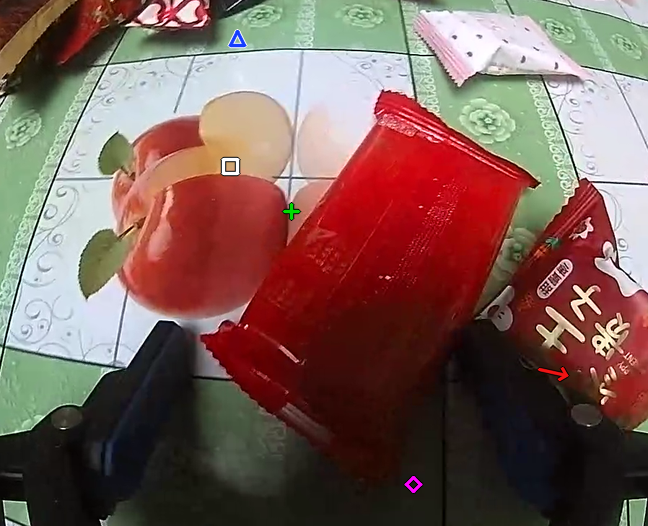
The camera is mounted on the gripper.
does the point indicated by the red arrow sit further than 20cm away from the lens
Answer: no
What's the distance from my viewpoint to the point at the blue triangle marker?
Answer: 18.1cm.
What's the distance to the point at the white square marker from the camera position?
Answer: 15.1cm from the camera.
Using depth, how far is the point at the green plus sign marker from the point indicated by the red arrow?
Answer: Close to 9.7cm.
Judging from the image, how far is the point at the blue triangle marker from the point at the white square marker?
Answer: It comes to 7.5cm.
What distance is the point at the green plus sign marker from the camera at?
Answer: I'd estimate 14.3cm.
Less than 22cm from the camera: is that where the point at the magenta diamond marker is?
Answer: yes
